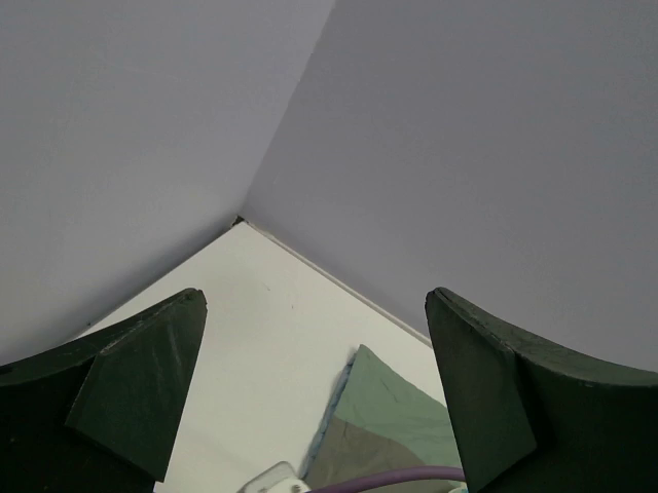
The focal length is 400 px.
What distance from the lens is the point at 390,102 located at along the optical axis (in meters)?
0.658

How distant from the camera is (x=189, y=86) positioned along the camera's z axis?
1.367ft

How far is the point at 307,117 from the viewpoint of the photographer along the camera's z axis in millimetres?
708

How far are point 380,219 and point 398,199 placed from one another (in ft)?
0.164

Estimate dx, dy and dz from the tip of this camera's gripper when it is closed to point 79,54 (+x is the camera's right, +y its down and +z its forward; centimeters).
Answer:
(-17.0, -15.4, 12.8)

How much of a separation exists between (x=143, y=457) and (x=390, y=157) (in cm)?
64.8

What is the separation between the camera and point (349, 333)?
2.292 feet

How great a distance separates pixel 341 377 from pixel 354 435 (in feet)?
0.328

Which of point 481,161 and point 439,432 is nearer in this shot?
point 439,432

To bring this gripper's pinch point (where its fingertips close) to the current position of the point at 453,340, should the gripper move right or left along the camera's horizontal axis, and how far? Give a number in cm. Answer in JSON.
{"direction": "right", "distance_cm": 4.3}

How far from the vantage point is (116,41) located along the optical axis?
30.0 cm

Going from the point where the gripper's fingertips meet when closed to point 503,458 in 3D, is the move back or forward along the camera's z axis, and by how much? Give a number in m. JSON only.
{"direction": "back", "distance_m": 0.062}

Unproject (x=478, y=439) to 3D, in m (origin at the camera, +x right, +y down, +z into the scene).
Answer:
(0.038, 0.048, 0.102)

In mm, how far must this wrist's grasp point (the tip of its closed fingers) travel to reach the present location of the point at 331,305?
590

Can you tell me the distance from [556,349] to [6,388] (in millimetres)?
103

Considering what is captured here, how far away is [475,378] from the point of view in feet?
0.340

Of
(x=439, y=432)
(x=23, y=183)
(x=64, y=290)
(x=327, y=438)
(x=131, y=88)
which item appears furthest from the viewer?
(x=439, y=432)

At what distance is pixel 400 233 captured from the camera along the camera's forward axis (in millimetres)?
746

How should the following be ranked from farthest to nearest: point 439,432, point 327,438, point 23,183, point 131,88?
1. point 439,432
2. point 327,438
3. point 131,88
4. point 23,183

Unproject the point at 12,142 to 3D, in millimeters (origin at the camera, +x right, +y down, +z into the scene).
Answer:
(-218, -75, 271)

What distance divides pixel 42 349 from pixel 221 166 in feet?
1.085

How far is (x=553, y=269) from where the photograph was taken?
0.691 meters

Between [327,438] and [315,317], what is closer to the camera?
[327,438]

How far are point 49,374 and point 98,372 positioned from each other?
11 mm

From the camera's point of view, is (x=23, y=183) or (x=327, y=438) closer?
(x=23, y=183)

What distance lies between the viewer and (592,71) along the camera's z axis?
22.06 inches

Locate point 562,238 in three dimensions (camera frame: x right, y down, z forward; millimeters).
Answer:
(385, -23, 666)
